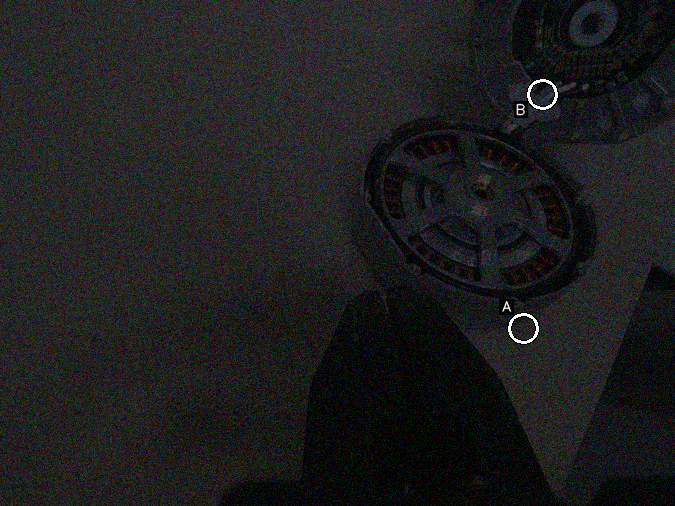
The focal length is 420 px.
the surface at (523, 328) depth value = 14 cm
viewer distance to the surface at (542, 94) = 16 cm
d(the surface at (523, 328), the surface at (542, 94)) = 9 cm
